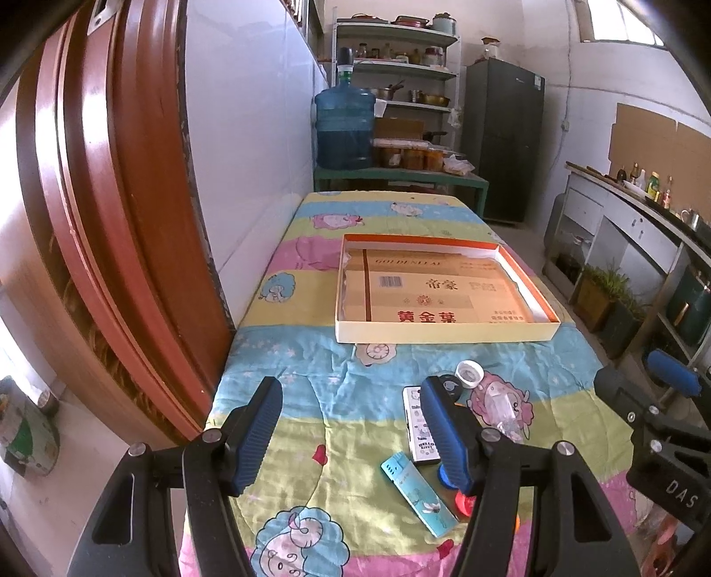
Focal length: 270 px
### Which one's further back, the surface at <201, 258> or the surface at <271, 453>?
the surface at <201, 258>

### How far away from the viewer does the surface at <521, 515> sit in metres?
0.148 m

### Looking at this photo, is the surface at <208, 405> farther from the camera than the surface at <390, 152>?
no

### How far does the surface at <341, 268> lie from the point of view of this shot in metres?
0.375 m

